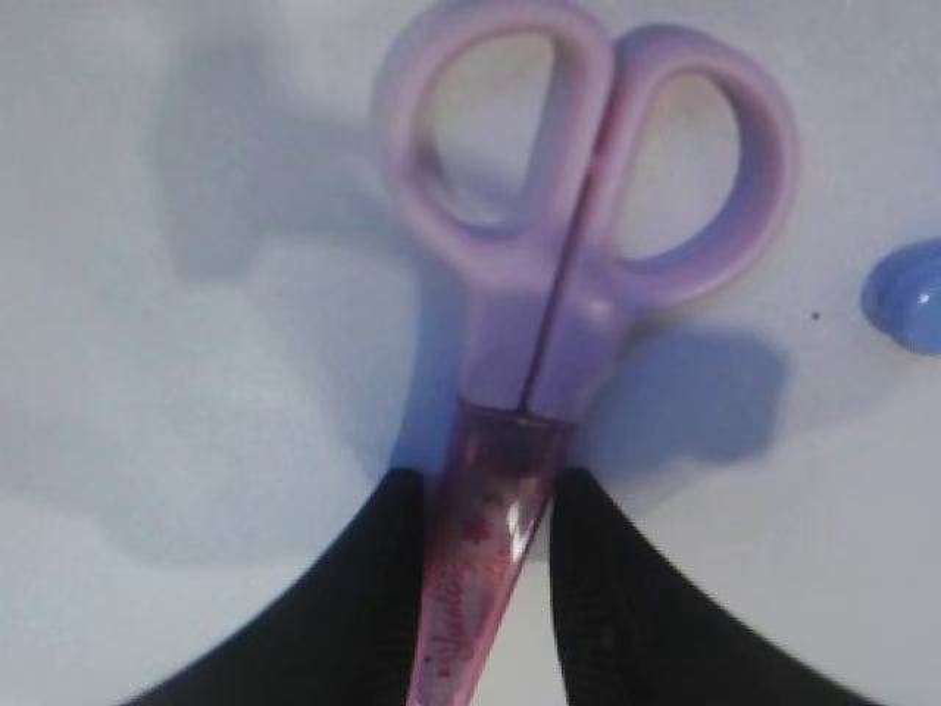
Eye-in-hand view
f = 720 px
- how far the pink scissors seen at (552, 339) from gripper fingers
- ~0.038 m.
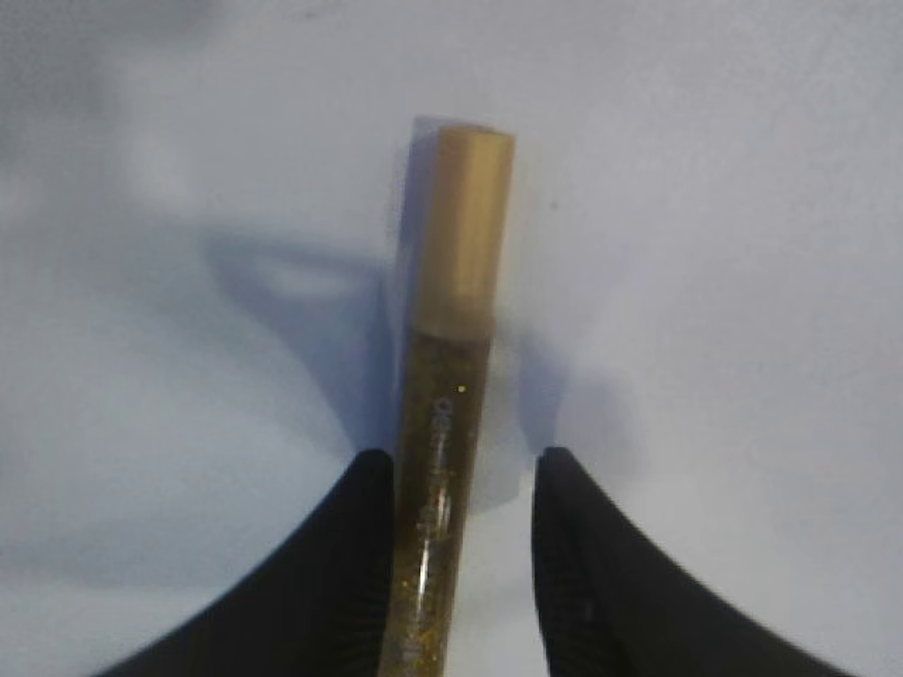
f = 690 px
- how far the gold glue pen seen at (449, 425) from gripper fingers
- ~0.018 m.
